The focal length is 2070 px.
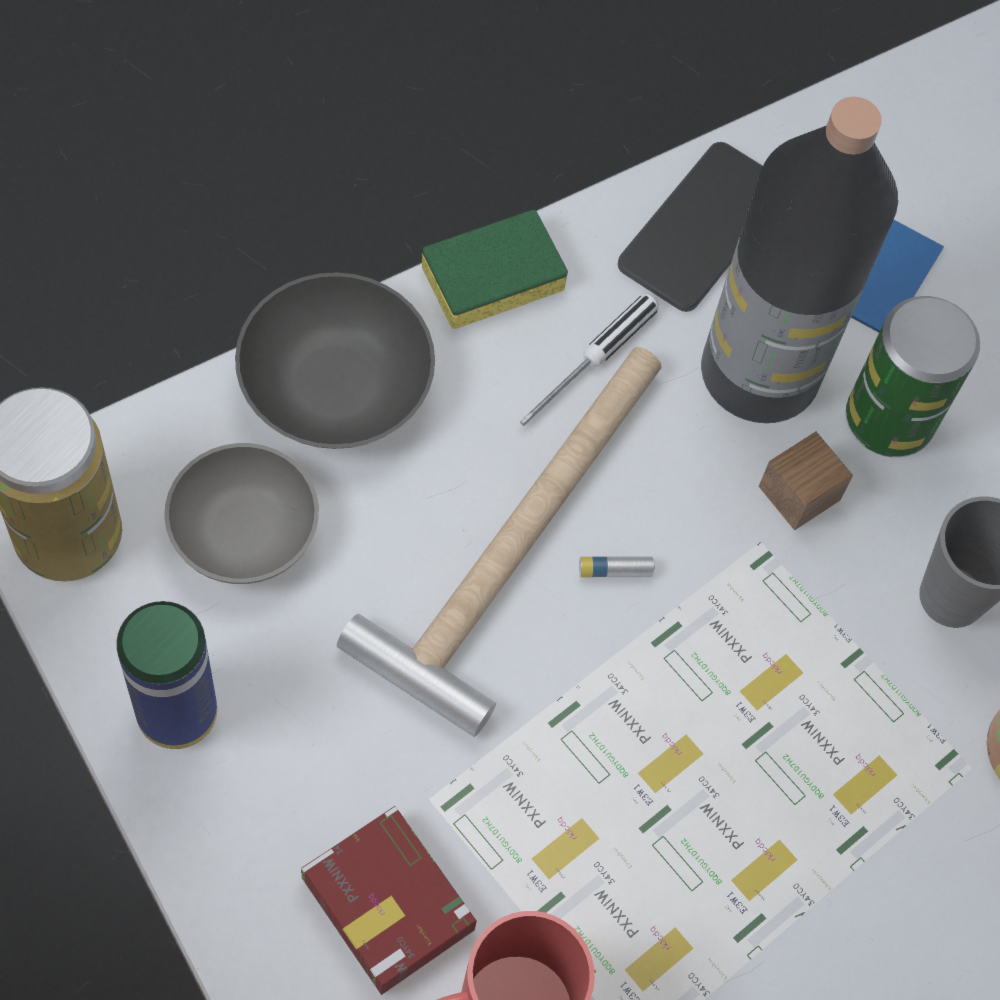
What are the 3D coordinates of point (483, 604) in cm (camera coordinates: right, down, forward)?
(-1.1, 7.0, 138.6)

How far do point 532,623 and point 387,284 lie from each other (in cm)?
28.2

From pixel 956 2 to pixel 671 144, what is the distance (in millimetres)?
412

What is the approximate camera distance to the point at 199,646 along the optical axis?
1.241 metres

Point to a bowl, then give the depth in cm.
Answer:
(241, 513), 142.0 cm

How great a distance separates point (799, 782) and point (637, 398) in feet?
0.963

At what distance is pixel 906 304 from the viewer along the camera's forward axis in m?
1.388

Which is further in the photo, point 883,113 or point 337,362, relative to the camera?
point 883,113

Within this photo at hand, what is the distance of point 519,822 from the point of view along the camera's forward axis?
1.346 m

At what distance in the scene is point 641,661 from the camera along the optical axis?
55.05 inches

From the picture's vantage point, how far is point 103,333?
220.0 centimetres

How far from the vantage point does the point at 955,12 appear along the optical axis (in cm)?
245.6

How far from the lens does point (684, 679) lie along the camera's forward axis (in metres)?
1.395

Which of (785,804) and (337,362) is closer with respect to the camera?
(785,804)

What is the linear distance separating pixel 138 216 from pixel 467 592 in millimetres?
1026

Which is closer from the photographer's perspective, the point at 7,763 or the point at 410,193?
the point at 7,763

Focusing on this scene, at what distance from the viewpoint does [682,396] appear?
148.6 centimetres

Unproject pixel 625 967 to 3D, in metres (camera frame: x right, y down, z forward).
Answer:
(0.079, 0.296, 1.311)
